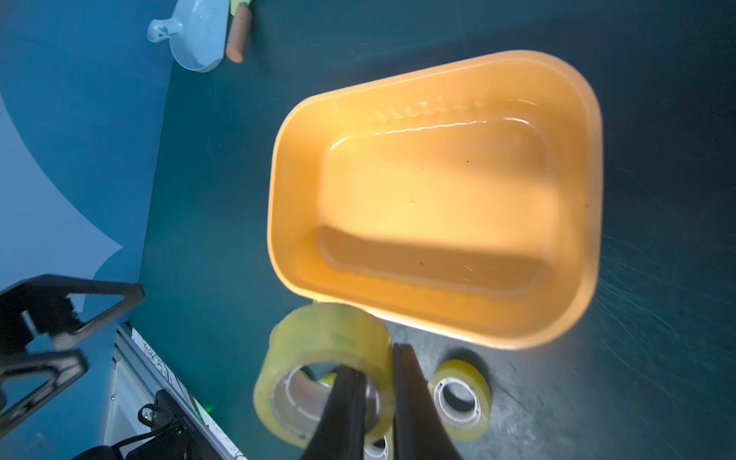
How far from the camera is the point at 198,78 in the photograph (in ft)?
1.484

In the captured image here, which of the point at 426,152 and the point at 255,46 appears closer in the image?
the point at 426,152

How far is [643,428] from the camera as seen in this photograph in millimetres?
164

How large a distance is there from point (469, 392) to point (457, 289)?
0.079 meters

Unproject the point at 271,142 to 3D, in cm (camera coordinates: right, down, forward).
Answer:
(-12.7, -10.2, 34.9)

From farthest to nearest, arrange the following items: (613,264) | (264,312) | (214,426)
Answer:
(214,426)
(264,312)
(613,264)

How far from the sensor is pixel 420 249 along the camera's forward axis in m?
0.237

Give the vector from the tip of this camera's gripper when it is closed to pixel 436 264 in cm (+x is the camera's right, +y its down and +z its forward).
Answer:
(6.2, -1.6, 13.4)

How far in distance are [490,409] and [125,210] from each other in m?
0.654

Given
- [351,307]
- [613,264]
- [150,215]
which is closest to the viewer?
[351,307]

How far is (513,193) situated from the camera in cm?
20.3

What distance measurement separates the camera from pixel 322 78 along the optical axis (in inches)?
12.26

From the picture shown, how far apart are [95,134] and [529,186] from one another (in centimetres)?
65.0

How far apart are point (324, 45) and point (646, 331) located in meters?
0.381

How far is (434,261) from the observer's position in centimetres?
23.0

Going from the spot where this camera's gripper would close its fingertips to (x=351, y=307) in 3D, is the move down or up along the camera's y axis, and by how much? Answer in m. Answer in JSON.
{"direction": "up", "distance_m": 0.023}

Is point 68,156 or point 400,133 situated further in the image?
point 68,156

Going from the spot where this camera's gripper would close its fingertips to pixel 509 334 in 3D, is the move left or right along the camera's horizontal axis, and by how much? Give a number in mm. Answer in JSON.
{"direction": "right", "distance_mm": 81}

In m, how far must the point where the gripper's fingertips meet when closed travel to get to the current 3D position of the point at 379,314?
0.089

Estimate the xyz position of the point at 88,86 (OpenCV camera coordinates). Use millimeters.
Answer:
(-458, -208, 423)

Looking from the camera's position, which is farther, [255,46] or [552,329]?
[255,46]

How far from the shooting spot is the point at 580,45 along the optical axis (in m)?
0.191

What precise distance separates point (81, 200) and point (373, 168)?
538 millimetres

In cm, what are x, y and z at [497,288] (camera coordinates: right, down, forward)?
(10.3, 4.8, 20.2)

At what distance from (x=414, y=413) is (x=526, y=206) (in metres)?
0.182

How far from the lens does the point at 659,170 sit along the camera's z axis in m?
0.165

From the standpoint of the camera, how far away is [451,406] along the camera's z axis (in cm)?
21.9
